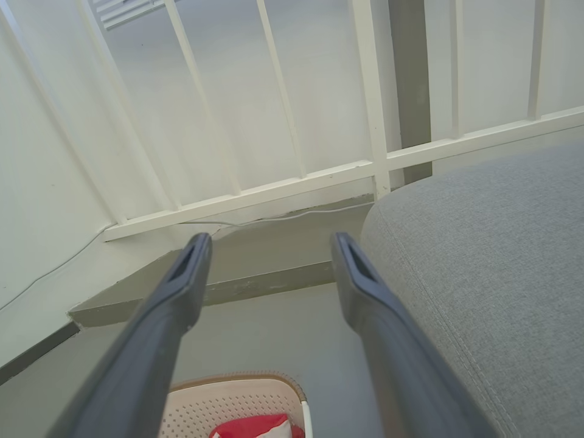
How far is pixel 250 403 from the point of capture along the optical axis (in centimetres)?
49.3

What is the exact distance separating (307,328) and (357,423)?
23.2cm

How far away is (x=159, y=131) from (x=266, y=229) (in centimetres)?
50.4

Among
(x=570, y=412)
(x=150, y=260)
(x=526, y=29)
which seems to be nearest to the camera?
(x=570, y=412)

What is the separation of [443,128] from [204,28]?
796 mm

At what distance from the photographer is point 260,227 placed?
3.507 ft

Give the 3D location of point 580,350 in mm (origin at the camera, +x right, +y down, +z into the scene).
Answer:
(196, 89, 211)

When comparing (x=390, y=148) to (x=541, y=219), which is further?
(x=390, y=148)

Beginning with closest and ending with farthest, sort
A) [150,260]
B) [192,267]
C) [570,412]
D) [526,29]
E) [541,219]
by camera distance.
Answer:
[192,267], [570,412], [541,219], [526,29], [150,260]

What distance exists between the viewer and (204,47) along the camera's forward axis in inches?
34.37

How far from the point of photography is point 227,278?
83.6 centimetres

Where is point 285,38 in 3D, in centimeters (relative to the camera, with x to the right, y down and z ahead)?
(-1.7, -53.7, 87.2)

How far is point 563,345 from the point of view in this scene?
0.22 metres

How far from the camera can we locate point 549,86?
2.598ft

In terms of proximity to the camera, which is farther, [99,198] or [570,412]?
[99,198]

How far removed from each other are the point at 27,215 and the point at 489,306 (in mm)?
1025

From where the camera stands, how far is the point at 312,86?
948 millimetres

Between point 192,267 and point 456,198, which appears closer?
point 192,267

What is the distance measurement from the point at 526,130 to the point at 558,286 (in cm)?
71.8

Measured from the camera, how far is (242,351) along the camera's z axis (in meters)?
0.69

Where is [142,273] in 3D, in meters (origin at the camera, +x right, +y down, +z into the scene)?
(-0.514, 0.189, 0.978)

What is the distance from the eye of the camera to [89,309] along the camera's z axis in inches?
33.96

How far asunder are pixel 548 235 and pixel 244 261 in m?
0.72
